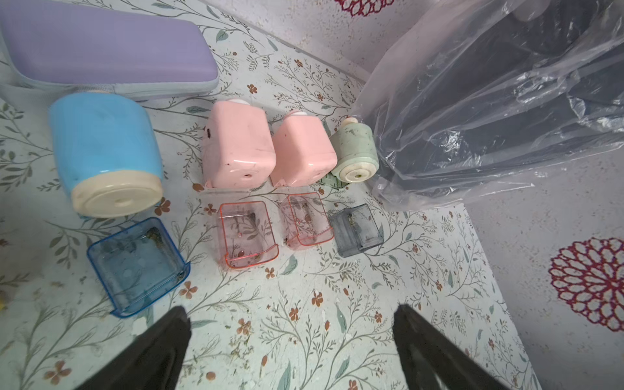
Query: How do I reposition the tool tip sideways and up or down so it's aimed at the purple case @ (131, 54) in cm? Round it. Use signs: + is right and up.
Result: (-15, +10)
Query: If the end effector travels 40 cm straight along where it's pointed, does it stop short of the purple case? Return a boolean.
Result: False
